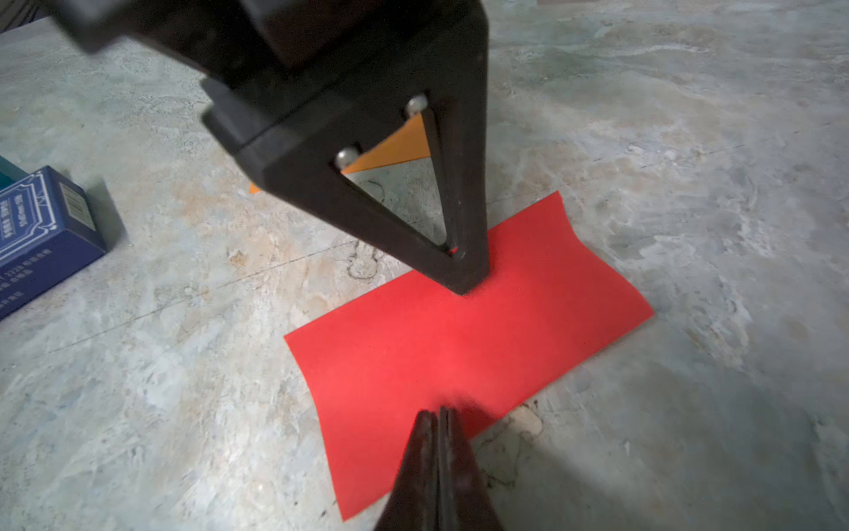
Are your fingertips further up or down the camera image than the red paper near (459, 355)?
down
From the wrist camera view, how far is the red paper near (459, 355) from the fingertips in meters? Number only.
0.025
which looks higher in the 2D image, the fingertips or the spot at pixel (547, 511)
the fingertips
